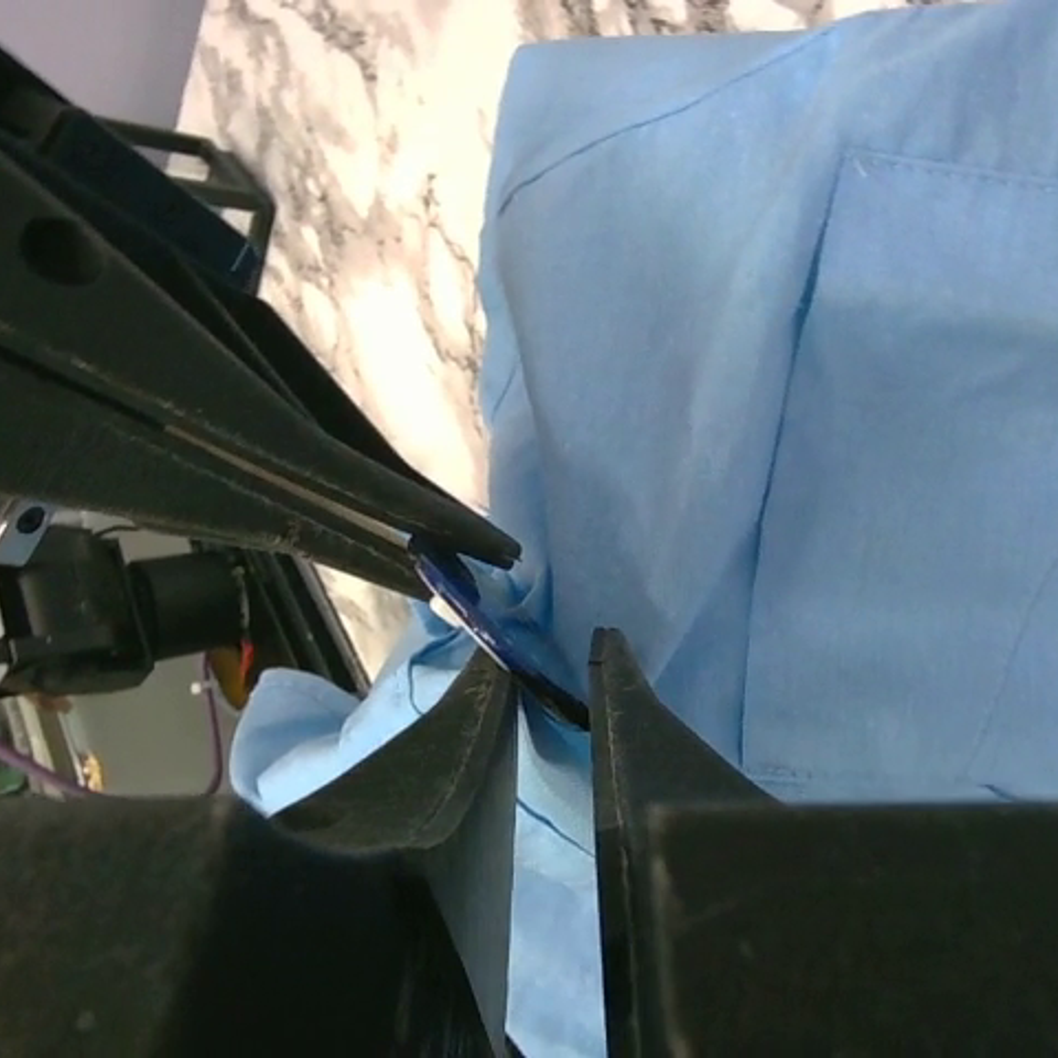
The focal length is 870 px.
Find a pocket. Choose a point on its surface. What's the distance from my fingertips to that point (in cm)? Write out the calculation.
Where the fingertips would meet: at (558, 648), depth ≈ 14.9 cm
Pocket: at (924, 501), depth ≈ 19.5 cm
Forward = object depth - fingertip depth = 19.5 - 14.9 = 4.6 cm
Right of the fingertips ≈ 8.1 cm
Down from the fingertips ≈ -2.7 cm
Distance = √(forward² + right² + down²) = √(4.6² + 8.1² + (-2.7)²) = 9.7 cm
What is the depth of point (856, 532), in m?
0.200
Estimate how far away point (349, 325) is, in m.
0.428
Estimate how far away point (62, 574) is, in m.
0.444
